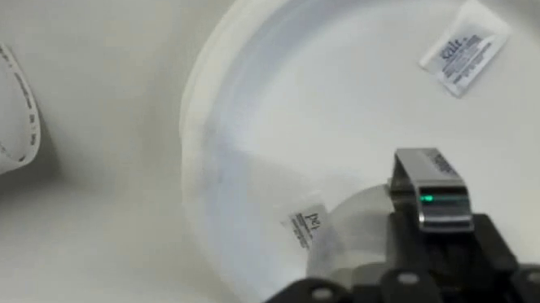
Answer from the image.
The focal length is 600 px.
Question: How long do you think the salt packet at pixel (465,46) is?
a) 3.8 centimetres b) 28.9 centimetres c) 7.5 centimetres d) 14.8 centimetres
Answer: a)

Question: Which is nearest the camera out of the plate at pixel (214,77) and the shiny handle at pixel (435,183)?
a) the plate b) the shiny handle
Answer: b)

